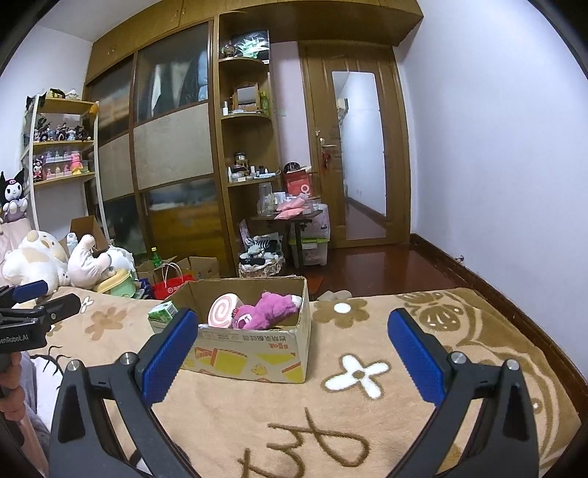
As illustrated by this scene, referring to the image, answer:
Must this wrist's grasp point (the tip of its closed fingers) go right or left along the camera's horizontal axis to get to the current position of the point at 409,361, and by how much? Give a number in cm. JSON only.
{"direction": "right", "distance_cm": 4.9}

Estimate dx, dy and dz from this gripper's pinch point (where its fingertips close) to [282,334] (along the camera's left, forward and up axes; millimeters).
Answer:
(14, 131, -72)

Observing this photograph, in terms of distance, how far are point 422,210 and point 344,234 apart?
77.4cm

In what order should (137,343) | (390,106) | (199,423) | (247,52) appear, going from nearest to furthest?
(199,423) < (137,343) < (247,52) < (390,106)

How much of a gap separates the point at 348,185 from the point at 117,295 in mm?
1908

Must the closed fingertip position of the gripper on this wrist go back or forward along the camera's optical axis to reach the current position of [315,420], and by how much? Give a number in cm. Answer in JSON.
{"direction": "forward", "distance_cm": 9.7}

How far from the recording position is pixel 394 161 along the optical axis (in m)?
1.818

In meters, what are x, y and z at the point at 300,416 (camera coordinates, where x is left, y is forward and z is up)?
(-0.010, 0.234, -0.226)

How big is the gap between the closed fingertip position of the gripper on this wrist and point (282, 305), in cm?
18.2

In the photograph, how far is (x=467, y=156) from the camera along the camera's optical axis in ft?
3.479

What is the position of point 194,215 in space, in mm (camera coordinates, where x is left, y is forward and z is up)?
(692, 1483, 203)

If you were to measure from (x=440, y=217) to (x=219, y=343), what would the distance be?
5.937 ft

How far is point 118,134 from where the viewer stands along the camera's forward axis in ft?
4.050

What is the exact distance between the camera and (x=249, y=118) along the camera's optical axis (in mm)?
1289

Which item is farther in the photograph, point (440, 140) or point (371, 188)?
point (371, 188)

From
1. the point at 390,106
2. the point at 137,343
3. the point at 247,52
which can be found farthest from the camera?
the point at 390,106

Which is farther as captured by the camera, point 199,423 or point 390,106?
point 390,106

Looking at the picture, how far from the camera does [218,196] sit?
1.355 metres

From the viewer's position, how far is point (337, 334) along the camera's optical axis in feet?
1.266

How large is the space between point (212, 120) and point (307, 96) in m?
0.927

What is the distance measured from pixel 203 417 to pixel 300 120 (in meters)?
2.002

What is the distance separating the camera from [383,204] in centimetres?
197.7

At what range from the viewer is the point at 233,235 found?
1.438 meters

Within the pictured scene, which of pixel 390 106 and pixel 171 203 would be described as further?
pixel 390 106

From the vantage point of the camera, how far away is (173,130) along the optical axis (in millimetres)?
1223

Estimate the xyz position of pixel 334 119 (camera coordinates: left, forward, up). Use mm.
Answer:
(-357, 1741, 1081)

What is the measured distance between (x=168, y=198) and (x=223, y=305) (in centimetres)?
140.7
